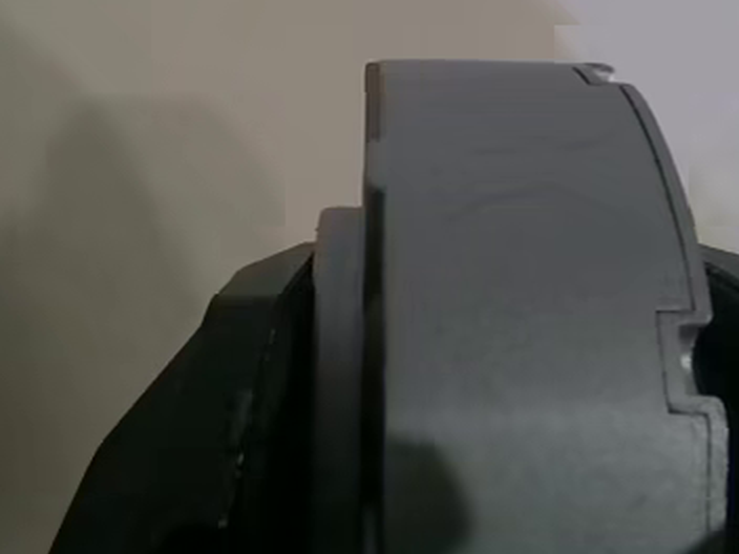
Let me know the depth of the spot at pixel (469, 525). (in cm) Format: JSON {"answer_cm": 6.4}
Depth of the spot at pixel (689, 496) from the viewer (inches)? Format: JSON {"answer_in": 2.6}
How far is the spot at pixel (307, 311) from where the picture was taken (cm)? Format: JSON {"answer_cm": 8.3}
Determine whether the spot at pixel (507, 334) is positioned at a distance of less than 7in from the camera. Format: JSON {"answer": true}
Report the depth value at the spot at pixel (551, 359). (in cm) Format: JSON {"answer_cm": 6.6}
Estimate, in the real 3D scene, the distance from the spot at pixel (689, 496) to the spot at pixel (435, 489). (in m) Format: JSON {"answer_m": 0.020}
